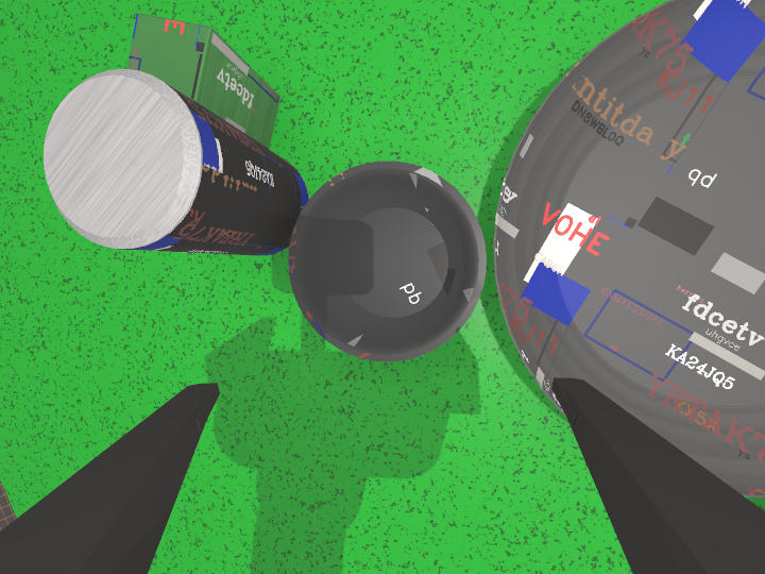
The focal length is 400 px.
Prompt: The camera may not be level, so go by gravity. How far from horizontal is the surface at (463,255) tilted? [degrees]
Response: ~60 deg

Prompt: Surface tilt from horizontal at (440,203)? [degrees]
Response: ~64 deg

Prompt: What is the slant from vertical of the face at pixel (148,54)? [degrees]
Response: ~90 deg

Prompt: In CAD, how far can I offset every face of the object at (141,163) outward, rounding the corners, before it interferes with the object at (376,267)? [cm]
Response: ~0.8 cm

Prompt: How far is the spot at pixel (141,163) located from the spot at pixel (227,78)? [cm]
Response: ~8.7 cm

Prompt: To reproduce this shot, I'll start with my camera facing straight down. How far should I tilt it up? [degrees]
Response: ~10 deg

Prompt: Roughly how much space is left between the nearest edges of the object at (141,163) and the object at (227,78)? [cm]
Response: ~0.4 cm

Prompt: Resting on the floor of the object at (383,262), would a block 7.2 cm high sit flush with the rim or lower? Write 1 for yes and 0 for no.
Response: 0

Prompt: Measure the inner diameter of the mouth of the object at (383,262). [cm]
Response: ~10.0 cm

